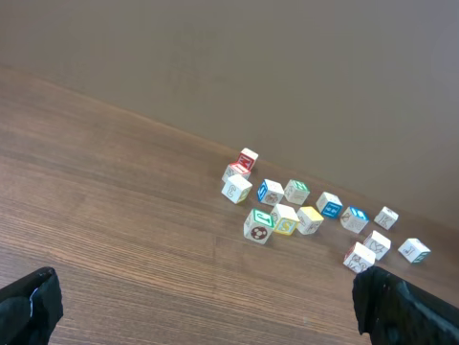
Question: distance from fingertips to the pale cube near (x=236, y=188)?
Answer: 0.371 m.

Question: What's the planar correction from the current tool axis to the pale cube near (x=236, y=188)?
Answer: 0.036 m right; 0.152 m down.

